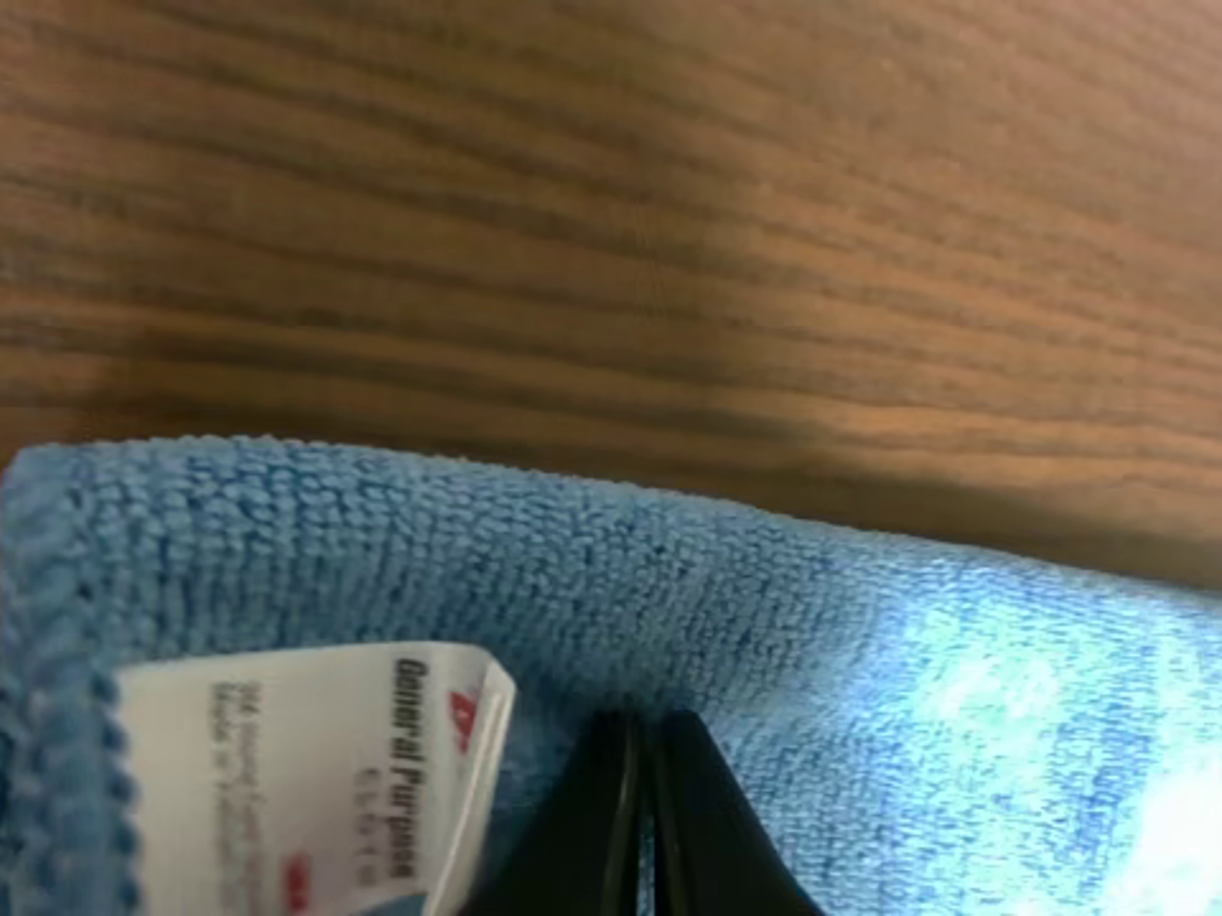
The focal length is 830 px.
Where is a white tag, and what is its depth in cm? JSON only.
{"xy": [314, 751], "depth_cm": 7.5}
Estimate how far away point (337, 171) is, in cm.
8.2
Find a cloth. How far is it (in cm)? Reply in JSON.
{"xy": [1027, 736], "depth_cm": 12.4}
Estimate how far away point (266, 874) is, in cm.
7.2
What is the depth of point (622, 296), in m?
0.100
